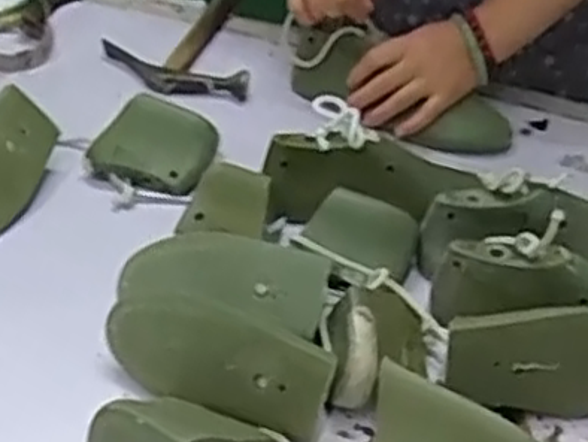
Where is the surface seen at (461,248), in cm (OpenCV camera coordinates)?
(12.5, 2.1, 72.9)

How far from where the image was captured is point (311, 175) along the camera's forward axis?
2.710 ft

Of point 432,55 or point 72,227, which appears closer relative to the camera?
point 72,227

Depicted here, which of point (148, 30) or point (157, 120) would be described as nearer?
point (157, 120)

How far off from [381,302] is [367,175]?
145 millimetres

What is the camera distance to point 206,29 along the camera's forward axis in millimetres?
1083

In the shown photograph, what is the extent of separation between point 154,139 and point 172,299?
230 millimetres

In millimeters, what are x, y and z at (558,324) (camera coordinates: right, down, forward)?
(178, 70, 660)

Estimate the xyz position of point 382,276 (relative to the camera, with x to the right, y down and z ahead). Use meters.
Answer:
(0.066, 0.042, 0.731)

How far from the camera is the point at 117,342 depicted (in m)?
0.67

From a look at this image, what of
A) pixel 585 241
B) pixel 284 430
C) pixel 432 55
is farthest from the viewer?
pixel 432 55

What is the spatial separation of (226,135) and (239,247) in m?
0.34

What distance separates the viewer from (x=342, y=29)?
0.95 m

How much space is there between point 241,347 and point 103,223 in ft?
0.79

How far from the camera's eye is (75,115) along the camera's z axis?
979 millimetres

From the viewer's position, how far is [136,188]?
84.8 centimetres

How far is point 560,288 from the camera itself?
72.4cm

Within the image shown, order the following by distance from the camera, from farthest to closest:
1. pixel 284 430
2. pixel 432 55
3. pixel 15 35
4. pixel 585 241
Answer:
pixel 15 35
pixel 432 55
pixel 585 241
pixel 284 430

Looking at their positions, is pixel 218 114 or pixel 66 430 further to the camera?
pixel 218 114

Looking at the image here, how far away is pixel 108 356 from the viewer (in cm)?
70.0

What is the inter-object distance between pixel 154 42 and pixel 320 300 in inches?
20.80

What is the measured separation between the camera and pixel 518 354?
2.191 ft

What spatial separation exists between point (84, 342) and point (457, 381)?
270mm
